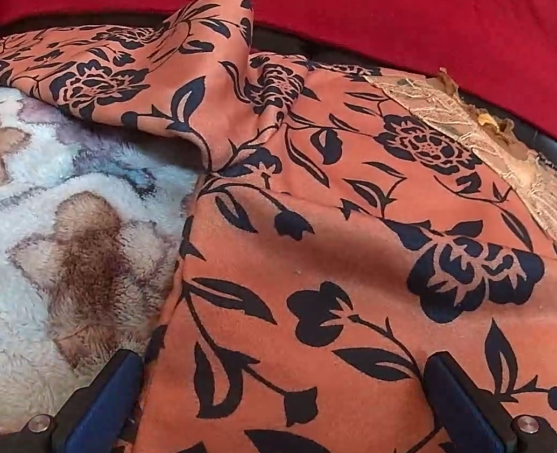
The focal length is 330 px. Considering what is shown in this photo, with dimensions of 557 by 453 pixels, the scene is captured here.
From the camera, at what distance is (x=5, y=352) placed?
0.251ft

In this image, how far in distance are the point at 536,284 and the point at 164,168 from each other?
0.586ft

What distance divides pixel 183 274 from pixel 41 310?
0.055 m

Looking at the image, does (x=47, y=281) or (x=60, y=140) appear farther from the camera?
(x=60, y=140)

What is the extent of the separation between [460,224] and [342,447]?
0.119 metres

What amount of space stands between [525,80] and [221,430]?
51.9 centimetres

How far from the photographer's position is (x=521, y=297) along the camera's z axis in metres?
0.108

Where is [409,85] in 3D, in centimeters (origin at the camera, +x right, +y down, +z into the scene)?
(11.8, -13.1, 26.8)

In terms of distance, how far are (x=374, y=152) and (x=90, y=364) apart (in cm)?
17.7

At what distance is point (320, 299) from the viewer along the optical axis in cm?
11.4

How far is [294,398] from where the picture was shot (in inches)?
3.56

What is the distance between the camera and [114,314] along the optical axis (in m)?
0.103

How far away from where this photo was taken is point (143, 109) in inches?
5.31

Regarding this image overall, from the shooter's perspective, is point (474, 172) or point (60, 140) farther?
point (474, 172)

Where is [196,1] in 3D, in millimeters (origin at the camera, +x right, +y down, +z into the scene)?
(-63, -175, 208)

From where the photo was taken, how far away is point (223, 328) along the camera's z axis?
0.103m

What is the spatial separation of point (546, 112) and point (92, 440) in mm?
566

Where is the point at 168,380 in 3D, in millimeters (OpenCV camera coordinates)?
(-33, 45, 88)

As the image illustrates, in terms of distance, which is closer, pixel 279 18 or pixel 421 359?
pixel 421 359

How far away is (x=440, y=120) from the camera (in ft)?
0.742

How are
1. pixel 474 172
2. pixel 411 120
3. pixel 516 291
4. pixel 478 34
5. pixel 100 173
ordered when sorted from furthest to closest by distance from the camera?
1. pixel 478 34
2. pixel 411 120
3. pixel 474 172
4. pixel 100 173
5. pixel 516 291

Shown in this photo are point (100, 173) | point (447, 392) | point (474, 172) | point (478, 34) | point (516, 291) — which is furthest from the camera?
point (478, 34)

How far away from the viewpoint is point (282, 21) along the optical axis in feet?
1.093
